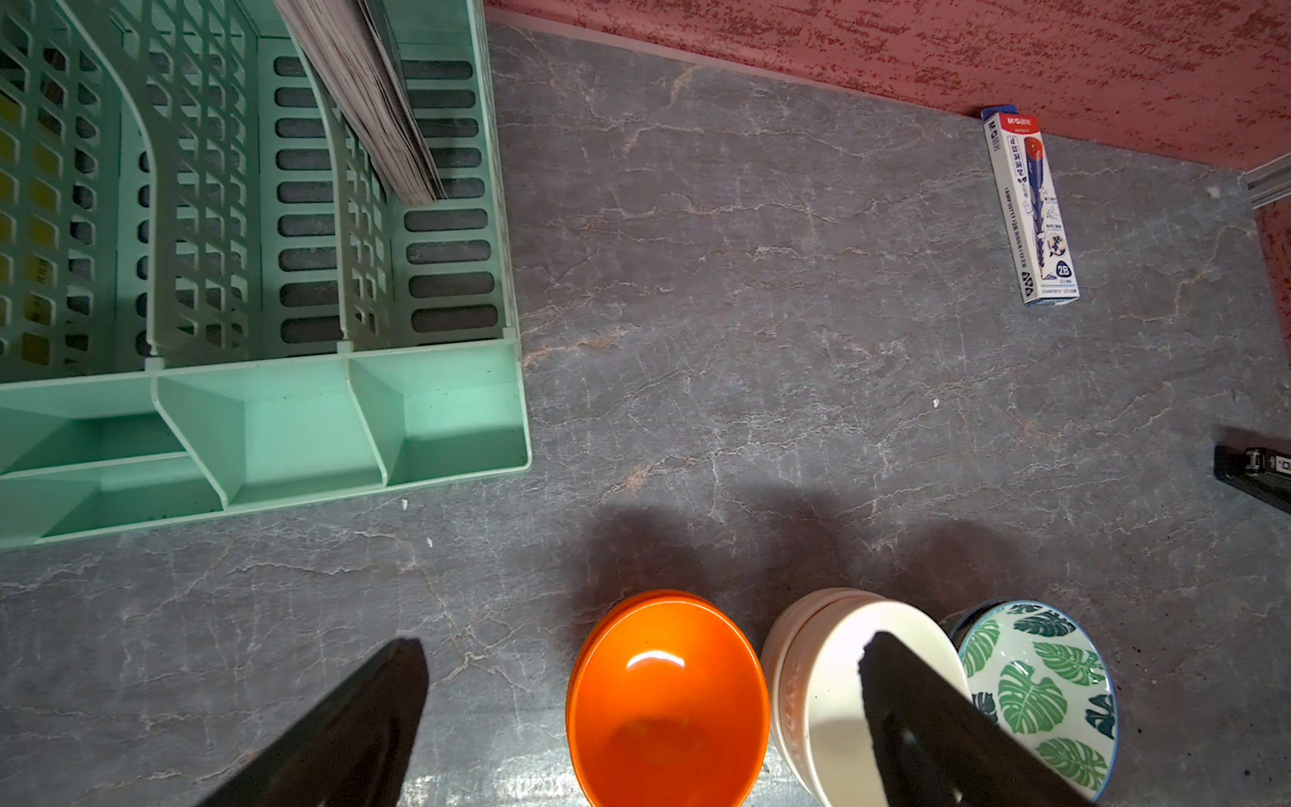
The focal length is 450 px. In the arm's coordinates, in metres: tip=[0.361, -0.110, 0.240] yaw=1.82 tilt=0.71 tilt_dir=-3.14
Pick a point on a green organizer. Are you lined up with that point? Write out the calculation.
Green organizer: at (262, 334)
Going straight down, the gripper lands at: (576, 550)
Error right in the image: about -0.207 m
Error up in the image: about 0.132 m
Image right, in the arm's axes = (cos(yaw), sin(yaw)) = (cos(1.82), sin(1.82)) = (-0.247, 0.969)
Image up, in the arm's axes = (-sin(yaw), cos(yaw)) = (-0.969, -0.247)
Move = error right * image right + error up * image up = -0.207 * (-0.247, 0.969) + 0.132 * (-0.969, -0.247) = (-0.077, -0.233) m
New position = tip + move = (0.361, -0.110) + (-0.077, -0.233) = (0.284, -0.343) m
Distance to move = sqrt((-0.077)^2 + (-0.233)^2) = 0.245 m
Lined up (within 0.02 m)? 0.245 >= 0.02, so no
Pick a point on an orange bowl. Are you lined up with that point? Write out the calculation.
Orange bowl: at (666, 701)
Going straight down, the gripper lands at: (576, 550)
Error right in the image: about 0.057 m
Error up in the image: about -0.086 m
Image right, in the arm's axes = (cos(yaw), sin(yaw)) = (cos(1.82), sin(1.82)) = (-0.247, 0.969)
Image up, in the arm's axes = (-sin(yaw), cos(yaw)) = (-0.969, -0.247)
Move = error right * image right + error up * image up = 0.057 * (-0.247, 0.969) + (-0.086) * (-0.969, -0.247) = (0.069, 0.076) m
New position = tip + move = (0.361, -0.110) + (0.069, 0.076) = (0.430, -0.034) m
Distance to move = sqrt(0.069^2 + 0.076^2) = 0.103 m
Lined up (within 0.02 m)? 0.103 >= 0.02, so no
